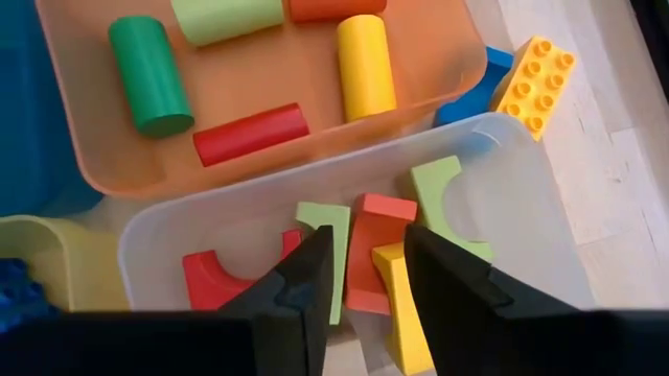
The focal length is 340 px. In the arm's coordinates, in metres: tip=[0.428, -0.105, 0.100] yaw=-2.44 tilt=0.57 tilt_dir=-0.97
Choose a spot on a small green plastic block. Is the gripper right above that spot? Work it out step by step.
Small green plastic block: at (317, 214)
Spot straight below the gripper: (344, 252)
Error right in the picture ~ -0.015 m
Error up in the picture ~ 0.019 m
Picture right, in the arm's axes = (cos(yaw), sin(yaw)) = (cos(-2.44), sin(-2.44)) = (-0.764, -0.645)
Picture up, in the arm's axes = (-sin(yaw), cos(yaw)) = (0.645, -0.764)
Move = error right * picture right + error up * picture up = -0.015 * (-0.764, -0.645) + 0.019 * (0.645, -0.764) = (0.024, -0.005) m
Target = tip + move = (0.428, -0.105) + (0.024, -0.005) = (0.452, -0.110) m
Length of the move = sqrt(0.024**2 + (-0.005)**2) = 0.025 m
Lined up (within 0.02 m)? 0.025 >= 0.02, so no
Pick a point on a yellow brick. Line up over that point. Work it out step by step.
Yellow brick: at (530, 89)
Spot straight below the gripper: (344, 252)
Error right in the picture ~ 0.114 m
Error up in the picture ~ 0.098 m
Picture right, in the arm's axes = (cos(yaw), sin(yaw)) = (cos(-2.44), sin(-2.44)) = (-0.764, -0.645)
Picture up, in the arm's axes = (-sin(yaw), cos(yaw)) = (0.645, -0.764)
Move = error right * picture right + error up * picture up = 0.114 * (-0.764, -0.645) + 0.098 * (0.645, -0.764) = (-0.024, -0.148) m
Target = tip + move = (0.428, -0.105) + (-0.024, -0.148) = (0.404, -0.253) m
Length of the move = sqrt((-0.024)**2 + (-0.148)**2) = 0.150 m
Already lined up (within 0.02 m)? 0.150 >= 0.02, so no
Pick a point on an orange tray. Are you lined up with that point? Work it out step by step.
Orange tray: at (256, 72)
Spot straight below the gripper: (344, 252)
Error right in the picture ~ -0.055 m
Error up in the picture ~ 0.112 m
Picture right, in the arm's axes = (cos(yaw), sin(yaw)) = (cos(-2.44), sin(-2.44)) = (-0.764, -0.645)
Picture up, in the arm's axes = (-sin(yaw), cos(yaw)) = (0.645, -0.764)
Move = error right * picture right + error up * picture up = -0.055 * (-0.764, -0.645) + 0.112 * (0.645, -0.764) = (0.114, -0.050) m
Target = tip + move = (0.428, -0.105) + (0.114, -0.050) = (0.542, -0.155) m
Length of the move = sqrt(0.114**2 + (-0.050)**2) = 0.124 m
Lined up (within 0.02 m)? 0.124 >= 0.02, so no
